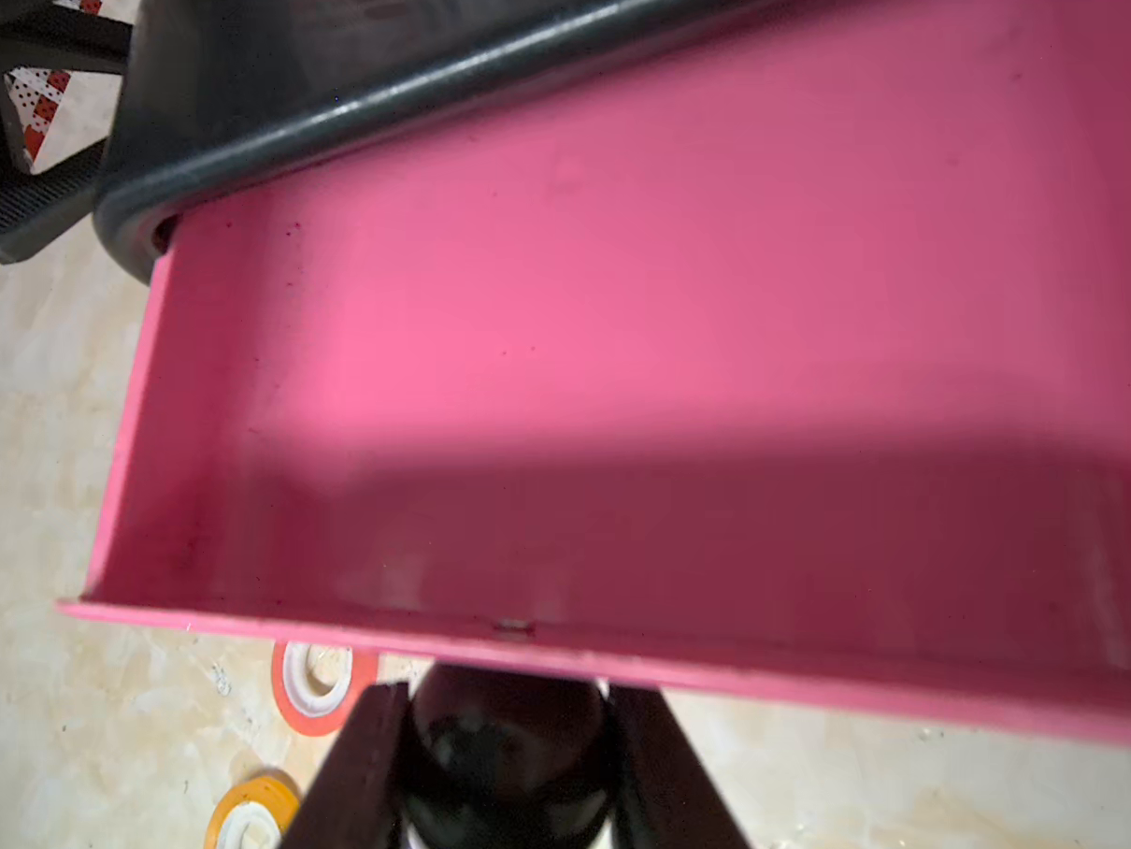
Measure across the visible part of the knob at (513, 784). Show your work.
Actual size: about 2.5 cm
Edges: (410, 774), (611, 795)
Size in the image = sqrt((611 - 410)^2 + (795 - 774)^2) = 202 px
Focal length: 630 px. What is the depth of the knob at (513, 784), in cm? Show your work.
Depth = focal length * actual size / size in the image = 630 * 2.5 / 202 = 7.8 cm
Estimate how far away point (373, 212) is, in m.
0.136
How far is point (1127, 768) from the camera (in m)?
0.170
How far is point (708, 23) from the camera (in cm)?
8.1
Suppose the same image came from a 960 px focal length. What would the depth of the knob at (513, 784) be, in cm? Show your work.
Depth = focal length * actual size / size in the image = 960 * 2.5 / 202 = 11.9 cm
